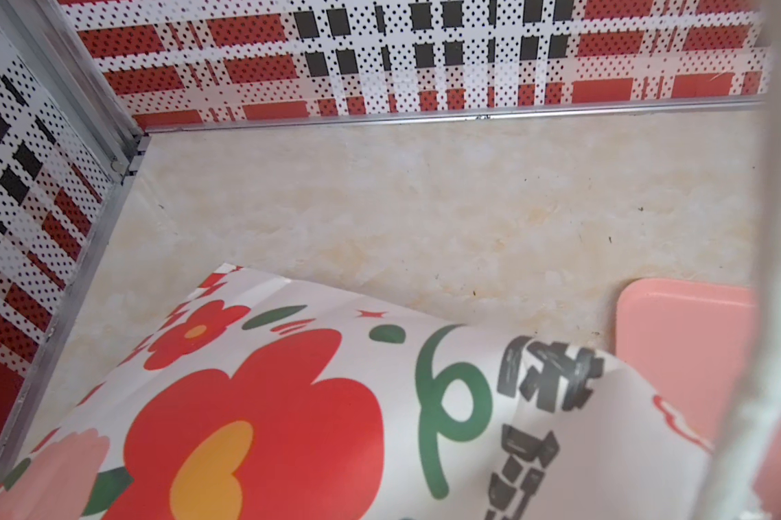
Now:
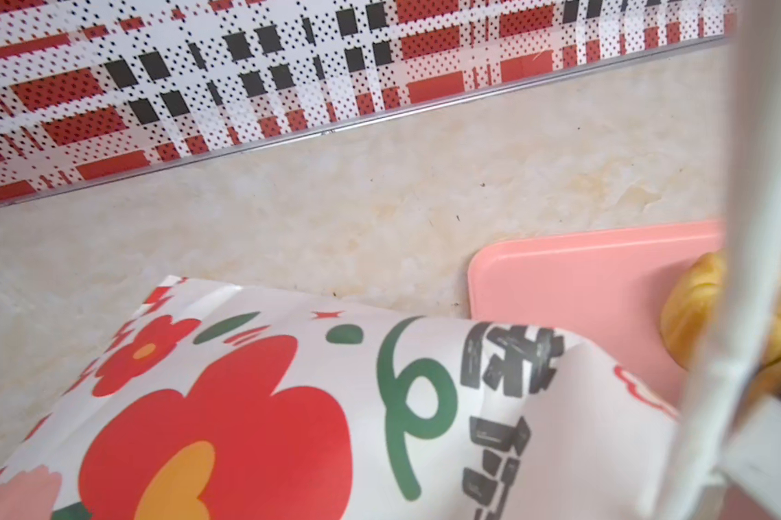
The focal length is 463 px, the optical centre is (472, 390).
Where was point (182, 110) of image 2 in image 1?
[352, 69]
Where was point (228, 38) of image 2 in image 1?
[413, 6]
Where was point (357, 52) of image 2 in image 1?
[534, 41]
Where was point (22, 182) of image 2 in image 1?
[193, 111]
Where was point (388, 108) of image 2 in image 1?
[548, 103]
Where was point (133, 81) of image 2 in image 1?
[315, 33]
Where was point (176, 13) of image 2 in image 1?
out of view
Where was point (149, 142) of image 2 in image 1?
[314, 94]
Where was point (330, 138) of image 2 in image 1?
[487, 125]
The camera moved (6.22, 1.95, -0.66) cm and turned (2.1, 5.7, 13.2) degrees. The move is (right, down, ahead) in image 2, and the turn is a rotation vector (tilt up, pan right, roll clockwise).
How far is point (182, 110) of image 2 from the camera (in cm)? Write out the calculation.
Same point in image 1: (352, 69)
Lens distortion: small, but non-square pixels can throw off triangulation
Depth by eye ~ 47.6 cm
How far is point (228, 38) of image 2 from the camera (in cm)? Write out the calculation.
Same point in image 1: (413, 6)
Lens distortion: small, but non-square pixels can throw off triangulation
Depth by eye ~ 44.5 cm
